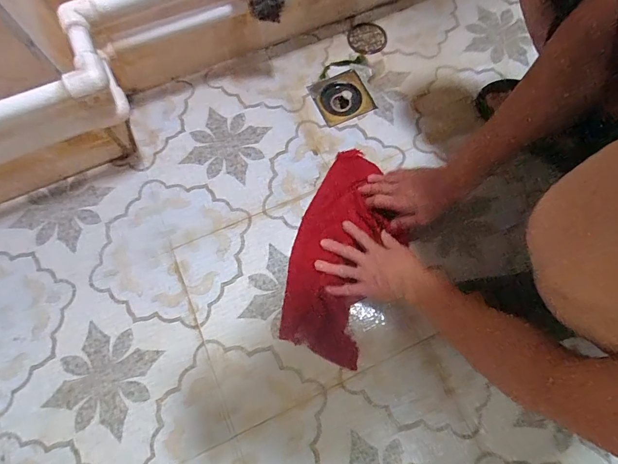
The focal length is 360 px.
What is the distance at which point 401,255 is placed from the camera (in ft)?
1.850

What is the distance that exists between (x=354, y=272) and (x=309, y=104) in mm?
336

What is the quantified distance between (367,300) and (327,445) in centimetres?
20.6

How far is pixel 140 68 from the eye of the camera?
25.53 inches

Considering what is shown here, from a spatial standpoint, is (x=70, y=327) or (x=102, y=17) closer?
(x=102, y=17)

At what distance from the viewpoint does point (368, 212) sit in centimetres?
60.9

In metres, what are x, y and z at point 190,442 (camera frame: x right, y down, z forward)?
(-0.162, 0.287, 0.497)

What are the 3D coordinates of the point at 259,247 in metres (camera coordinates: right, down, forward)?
(-0.082, 0.025, 0.601)

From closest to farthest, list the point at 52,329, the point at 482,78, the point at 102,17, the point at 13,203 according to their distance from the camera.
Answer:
1. the point at 102,17
2. the point at 52,329
3. the point at 13,203
4. the point at 482,78

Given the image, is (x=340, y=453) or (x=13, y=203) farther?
(x=13, y=203)

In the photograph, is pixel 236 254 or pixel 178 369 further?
pixel 236 254

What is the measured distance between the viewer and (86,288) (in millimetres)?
573

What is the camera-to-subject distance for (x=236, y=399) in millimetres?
517

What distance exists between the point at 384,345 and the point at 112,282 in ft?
1.429

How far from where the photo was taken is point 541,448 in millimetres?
490

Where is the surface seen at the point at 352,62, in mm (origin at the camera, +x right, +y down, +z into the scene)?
(86, -334, 718)

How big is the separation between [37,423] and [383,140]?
2.270ft

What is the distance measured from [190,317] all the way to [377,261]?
30.1 centimetres

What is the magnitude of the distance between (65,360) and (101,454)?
0.467ft

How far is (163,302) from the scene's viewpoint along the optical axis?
1.867ft

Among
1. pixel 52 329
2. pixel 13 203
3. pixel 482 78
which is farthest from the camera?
pixel 482 78

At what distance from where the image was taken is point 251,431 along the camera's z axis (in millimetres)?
506

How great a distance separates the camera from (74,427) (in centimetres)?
50.6
